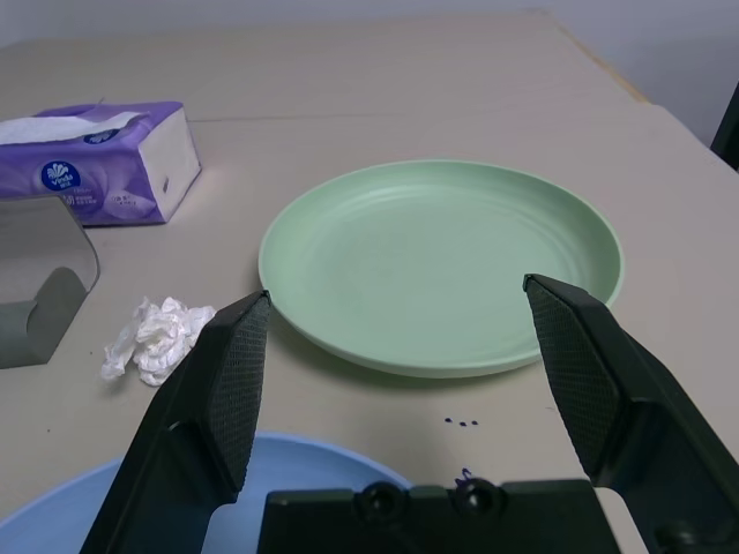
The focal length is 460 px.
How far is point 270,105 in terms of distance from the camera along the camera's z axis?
0.521m

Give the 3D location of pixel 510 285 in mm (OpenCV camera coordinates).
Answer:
(80, 5, 247)

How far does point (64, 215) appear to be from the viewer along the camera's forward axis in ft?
0.865

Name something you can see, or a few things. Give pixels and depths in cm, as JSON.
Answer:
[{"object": "green plate", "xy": [439, 259], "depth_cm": 26.9}]

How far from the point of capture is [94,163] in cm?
29.9

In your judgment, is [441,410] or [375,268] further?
[375,268]

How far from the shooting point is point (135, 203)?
0.316 metres

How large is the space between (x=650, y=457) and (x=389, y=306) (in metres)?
0.169

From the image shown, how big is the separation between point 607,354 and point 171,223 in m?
0.313

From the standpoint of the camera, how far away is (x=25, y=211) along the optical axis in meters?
0.265

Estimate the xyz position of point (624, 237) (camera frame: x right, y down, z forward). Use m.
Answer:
(0.165, -0.025, 0.286)

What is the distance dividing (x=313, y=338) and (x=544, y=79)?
0.464 metres

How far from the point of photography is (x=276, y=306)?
0.728ft

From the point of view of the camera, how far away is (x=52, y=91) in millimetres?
610

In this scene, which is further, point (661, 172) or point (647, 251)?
point (661, 172)

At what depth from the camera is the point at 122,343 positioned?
0.200 m

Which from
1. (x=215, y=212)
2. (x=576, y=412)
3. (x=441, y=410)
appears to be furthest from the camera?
(x=215, y=212)

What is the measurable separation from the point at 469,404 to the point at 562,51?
0.588 metres
